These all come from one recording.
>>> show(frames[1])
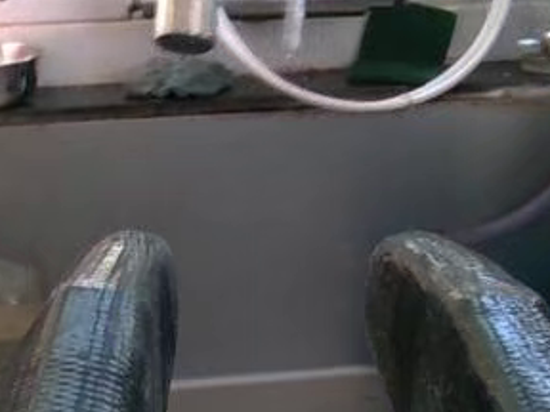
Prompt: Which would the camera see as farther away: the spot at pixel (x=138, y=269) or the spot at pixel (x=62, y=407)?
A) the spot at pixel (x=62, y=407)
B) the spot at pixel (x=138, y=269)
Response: B) the spot at pixel (x=138, y=269)

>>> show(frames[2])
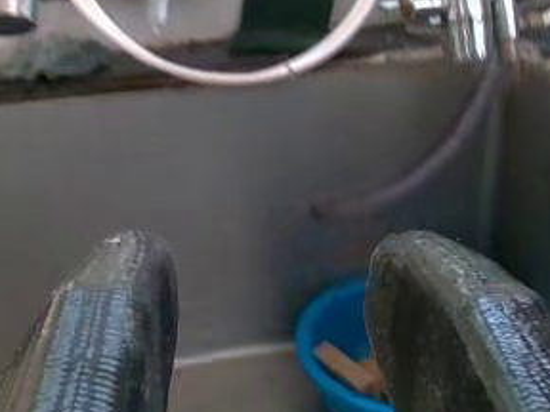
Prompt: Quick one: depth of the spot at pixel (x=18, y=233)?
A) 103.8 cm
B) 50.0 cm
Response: B) 50.0 cm

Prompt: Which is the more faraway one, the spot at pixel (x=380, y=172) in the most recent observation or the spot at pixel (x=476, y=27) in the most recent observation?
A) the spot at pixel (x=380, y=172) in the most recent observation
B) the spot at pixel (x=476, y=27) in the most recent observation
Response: A) the spot at pixel (x=380, y=172) in the most recent observation

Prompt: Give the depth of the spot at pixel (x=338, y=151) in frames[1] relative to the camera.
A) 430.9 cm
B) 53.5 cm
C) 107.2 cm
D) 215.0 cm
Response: B) 53.5 cm

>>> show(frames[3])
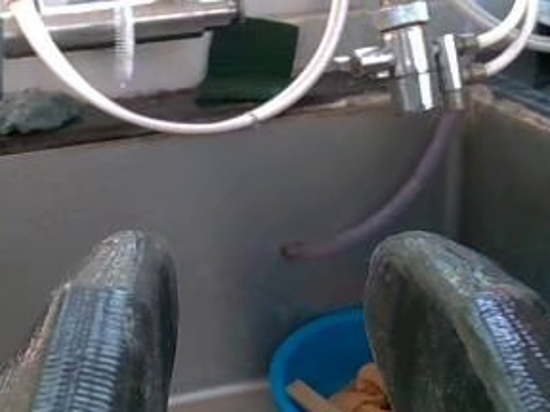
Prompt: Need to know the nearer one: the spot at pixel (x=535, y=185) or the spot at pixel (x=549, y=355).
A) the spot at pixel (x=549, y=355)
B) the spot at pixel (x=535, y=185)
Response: A) the spot at pixel (x=549, y=355)

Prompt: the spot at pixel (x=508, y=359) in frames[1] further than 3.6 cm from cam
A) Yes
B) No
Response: A) Yes

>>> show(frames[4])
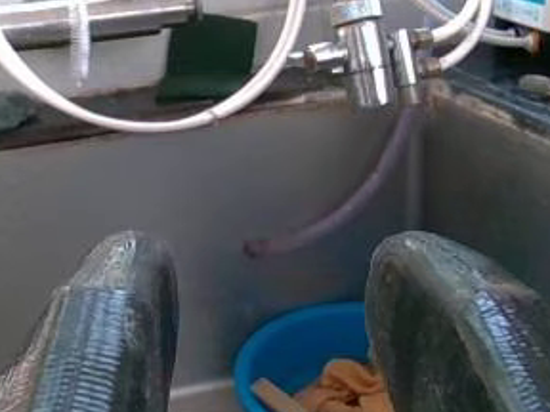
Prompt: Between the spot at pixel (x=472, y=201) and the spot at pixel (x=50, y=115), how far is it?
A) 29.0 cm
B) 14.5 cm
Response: A) 29.0 cm

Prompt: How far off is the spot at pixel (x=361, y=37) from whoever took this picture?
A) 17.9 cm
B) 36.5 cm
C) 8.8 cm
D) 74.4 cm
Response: B) 36.5 cm

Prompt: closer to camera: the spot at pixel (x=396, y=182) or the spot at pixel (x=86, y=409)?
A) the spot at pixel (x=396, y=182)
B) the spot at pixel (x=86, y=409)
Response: B) the spot at pixel (x=86, y=409)

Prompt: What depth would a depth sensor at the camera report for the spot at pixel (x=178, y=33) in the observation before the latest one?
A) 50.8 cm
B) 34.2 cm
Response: A) 50.8 cm

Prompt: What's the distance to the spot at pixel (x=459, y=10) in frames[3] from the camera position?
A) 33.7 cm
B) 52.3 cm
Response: B) 52.3 cm

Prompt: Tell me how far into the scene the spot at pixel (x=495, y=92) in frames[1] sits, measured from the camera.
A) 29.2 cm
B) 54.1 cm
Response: B) 54.1 cm

